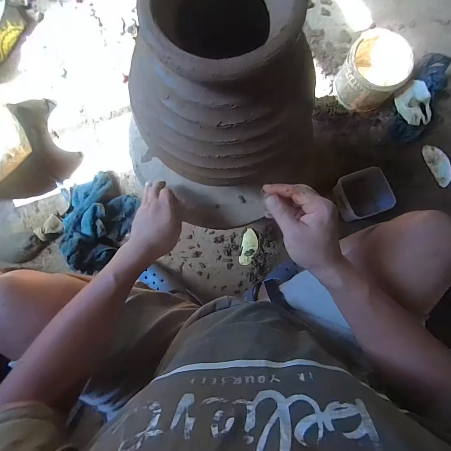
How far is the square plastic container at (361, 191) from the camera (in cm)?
79.7
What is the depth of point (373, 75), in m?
0.750
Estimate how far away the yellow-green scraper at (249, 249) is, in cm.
83.7
